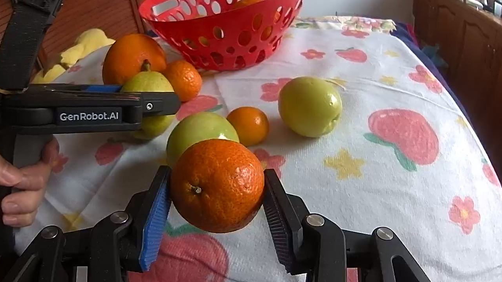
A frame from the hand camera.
Turn the image a quarter turn anticlockwise: which of the mandarin located at (217,184) or the pear located at (148,84) is then nearer the right-hand edge?
(a) the mandarin
(b) the pear
(a) the mandarin
If a flash went off at the camera, which object would its light reach last, the pear located at (148,84) or the mandarin located at (217,184)?
(a) the pear
(b) the mandarin
(a) the pear
